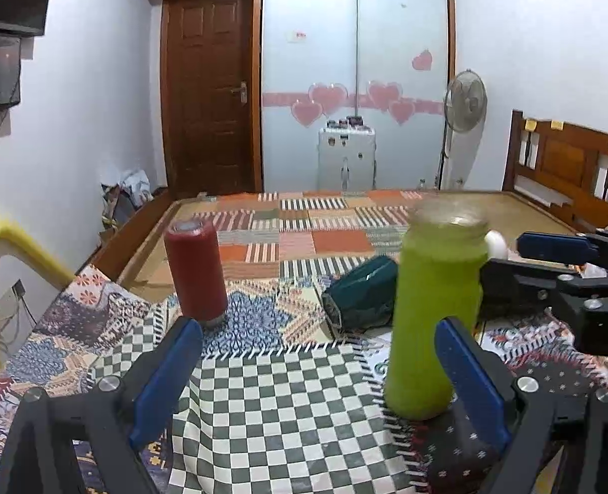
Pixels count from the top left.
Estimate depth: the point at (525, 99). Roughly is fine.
That's 1.28m.
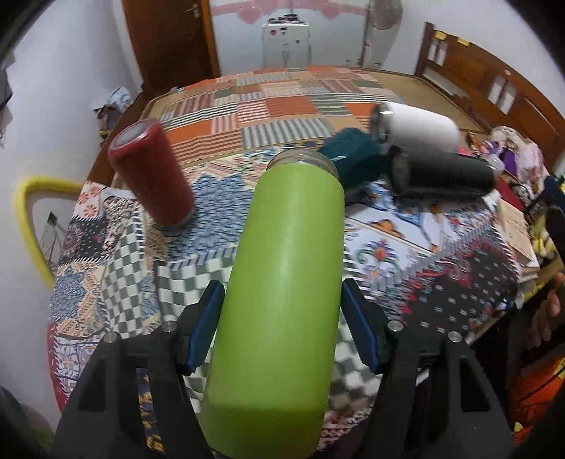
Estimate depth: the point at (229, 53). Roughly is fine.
That's 1.41m.
